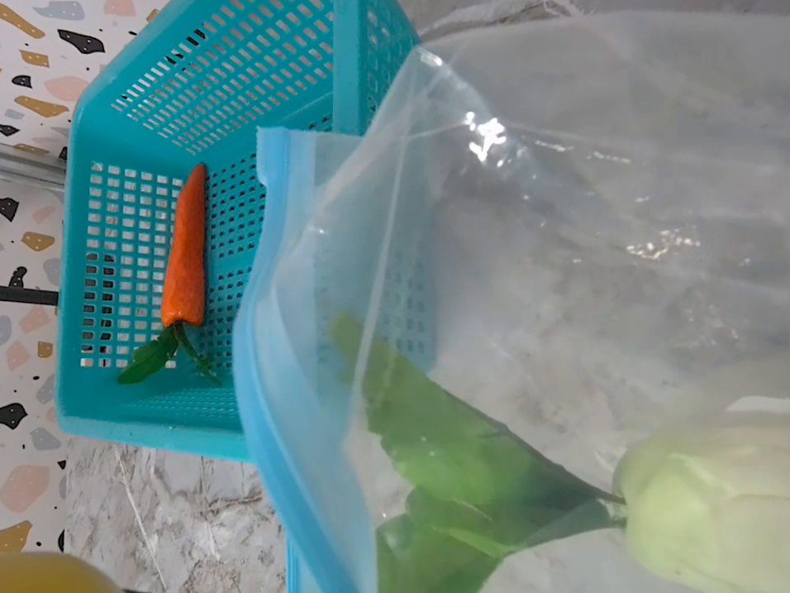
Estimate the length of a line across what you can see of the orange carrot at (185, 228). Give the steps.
Physical size ≈ 12.4 cm
Opposite edges: (182, 320), (187, 178)
Size in pixels = √((187 - 182)² + (320 - 178)²) = 142 px
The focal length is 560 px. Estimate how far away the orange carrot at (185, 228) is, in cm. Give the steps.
Distance from the camera = focal length × physical size / size in pixels = 560 × 12.4 / 142 = 48.9 cm
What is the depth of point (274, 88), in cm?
40.2
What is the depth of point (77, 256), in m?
0.463
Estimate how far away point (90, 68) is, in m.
0.601
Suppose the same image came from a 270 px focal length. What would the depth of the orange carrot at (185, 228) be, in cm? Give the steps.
Distance from the camera = focal length × physical size / size in pixels = 270 × 12.4 / 142 = 23.6 cm
